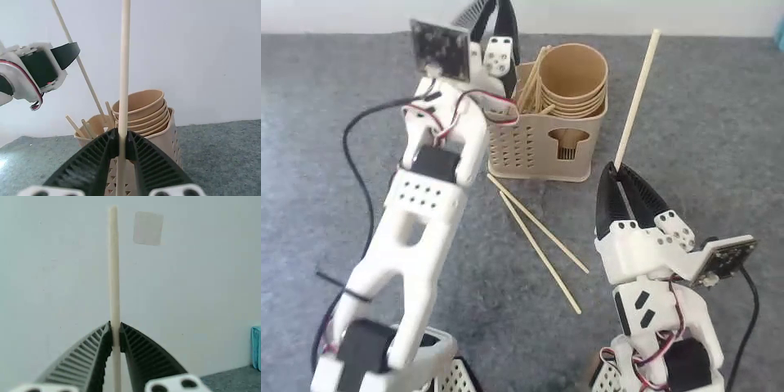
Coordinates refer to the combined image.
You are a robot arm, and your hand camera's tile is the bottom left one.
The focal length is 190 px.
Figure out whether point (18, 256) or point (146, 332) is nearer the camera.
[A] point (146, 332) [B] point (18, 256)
[B]
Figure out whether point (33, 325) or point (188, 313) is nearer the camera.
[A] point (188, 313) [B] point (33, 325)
[B]
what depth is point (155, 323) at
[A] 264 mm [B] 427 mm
[B]
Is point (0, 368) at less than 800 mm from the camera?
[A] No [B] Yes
[B]
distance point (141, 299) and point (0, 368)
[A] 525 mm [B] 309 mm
[B]
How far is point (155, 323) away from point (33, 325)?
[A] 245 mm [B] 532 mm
[A]
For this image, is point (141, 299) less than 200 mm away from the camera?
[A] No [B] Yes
[A]
